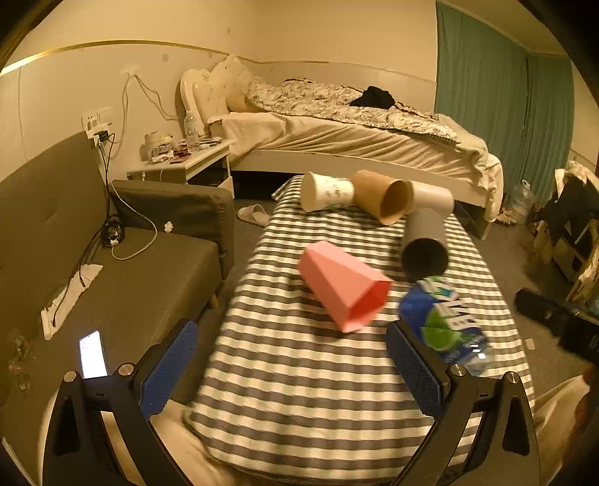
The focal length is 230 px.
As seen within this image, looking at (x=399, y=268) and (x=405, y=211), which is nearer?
(x=399, y=268)

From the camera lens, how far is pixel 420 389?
0.067m

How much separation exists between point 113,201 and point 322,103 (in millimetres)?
1399

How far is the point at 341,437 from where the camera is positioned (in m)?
0.142

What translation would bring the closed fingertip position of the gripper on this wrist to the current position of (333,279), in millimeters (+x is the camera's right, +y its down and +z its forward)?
(40, -13, 84)

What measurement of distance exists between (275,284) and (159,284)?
0.423m

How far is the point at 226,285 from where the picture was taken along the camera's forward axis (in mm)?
922

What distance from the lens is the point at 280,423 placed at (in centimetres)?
15.4

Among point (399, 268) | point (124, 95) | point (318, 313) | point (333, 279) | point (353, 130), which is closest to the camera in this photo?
point (333, 279)

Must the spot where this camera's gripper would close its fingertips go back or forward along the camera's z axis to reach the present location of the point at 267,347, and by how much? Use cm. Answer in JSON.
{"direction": "forward", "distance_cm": 8.1}

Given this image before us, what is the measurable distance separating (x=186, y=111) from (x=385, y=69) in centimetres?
219.7

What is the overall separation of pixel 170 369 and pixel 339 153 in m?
1.309

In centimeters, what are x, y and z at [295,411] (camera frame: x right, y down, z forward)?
(0.4, 13.1, 16.2)

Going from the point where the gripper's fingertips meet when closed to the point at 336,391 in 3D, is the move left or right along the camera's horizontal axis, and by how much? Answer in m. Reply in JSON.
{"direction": "right", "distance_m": 0.040}

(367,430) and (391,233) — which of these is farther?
(391,233)

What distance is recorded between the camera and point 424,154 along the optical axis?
3.501 ft

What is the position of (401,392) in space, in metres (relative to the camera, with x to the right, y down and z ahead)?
(0.103, 0.127, 0.169)

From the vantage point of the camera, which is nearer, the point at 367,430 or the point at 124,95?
the point at 367,430

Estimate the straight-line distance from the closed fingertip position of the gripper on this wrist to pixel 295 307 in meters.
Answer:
0.121

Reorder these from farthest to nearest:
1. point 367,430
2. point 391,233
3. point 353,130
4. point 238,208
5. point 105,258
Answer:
point 238,208 > point 353,130 > point 105,258 > point 391,233 > point 367,430

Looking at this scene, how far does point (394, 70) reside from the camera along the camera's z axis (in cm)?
175.5

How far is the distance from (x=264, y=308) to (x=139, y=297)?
0.445 metres

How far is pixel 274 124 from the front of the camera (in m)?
1.175

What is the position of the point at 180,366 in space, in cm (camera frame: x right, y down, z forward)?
(-4.9, 4.9, 8.5)

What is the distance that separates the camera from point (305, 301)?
0.256 m

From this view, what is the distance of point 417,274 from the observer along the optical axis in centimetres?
27.8

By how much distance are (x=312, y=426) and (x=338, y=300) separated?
0.116 metres
